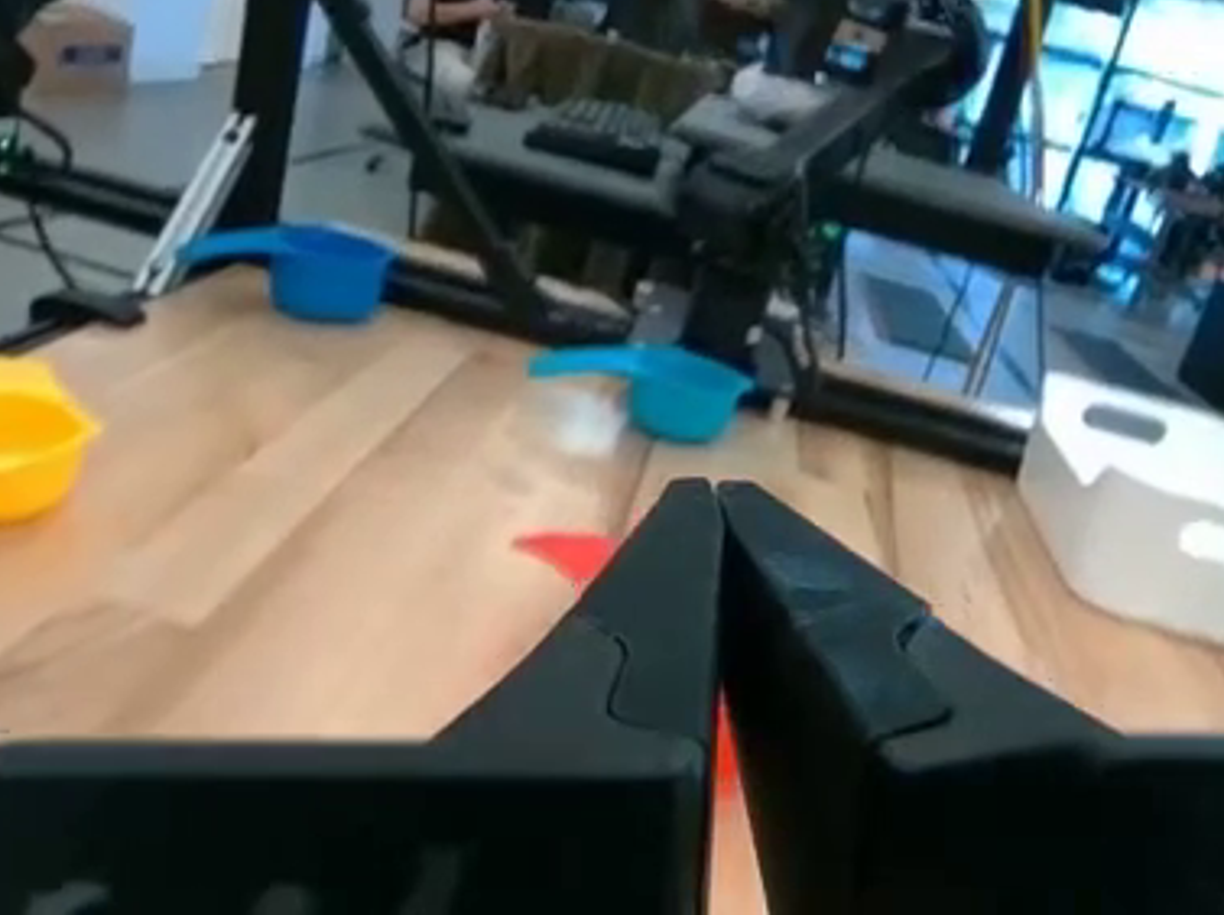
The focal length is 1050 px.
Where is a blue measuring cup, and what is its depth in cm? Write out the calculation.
Pixel: (686, 390)
Edge pixels: (581, 347), (729, 421)
Apparent span = sqrt((729 - 581)^2 + (421 - 347)^2) = 165 px
True span: about 10.4 cm
Depth = focal length * true span / apparent span = 1050 * 10.4 / 165 = 66.2 cm
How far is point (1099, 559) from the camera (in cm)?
58.1
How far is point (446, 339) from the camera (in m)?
0.742
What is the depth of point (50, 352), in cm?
57.1
